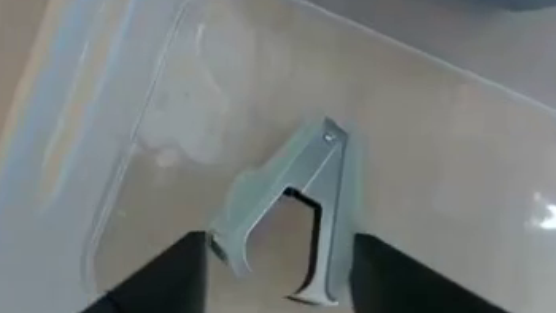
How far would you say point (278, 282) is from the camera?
16.8cm

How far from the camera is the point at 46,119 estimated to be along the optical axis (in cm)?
15.3

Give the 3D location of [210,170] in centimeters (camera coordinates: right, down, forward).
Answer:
(-2.2, 0.5, 16.4)

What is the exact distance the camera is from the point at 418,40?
186mm

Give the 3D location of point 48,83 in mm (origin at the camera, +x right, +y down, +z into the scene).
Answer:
(-71, -23, 154)

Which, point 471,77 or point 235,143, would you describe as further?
point 471,77

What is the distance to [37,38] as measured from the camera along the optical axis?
0.504 ft

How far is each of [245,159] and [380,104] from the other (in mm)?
51

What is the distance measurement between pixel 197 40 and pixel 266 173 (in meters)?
0.051

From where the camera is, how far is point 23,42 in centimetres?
15.2

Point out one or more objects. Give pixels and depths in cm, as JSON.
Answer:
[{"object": "pale grey staple remover", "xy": [313, 167], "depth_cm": 15.3}]

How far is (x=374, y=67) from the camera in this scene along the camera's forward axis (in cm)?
18.1

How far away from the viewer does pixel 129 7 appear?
0.529 feet

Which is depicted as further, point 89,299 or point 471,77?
point 471,77

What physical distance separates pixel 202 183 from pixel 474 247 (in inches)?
3.85

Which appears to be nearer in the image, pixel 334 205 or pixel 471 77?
pixel 334 205

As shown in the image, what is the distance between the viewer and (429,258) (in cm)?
18.2

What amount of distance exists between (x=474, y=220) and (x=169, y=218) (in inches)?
4.18
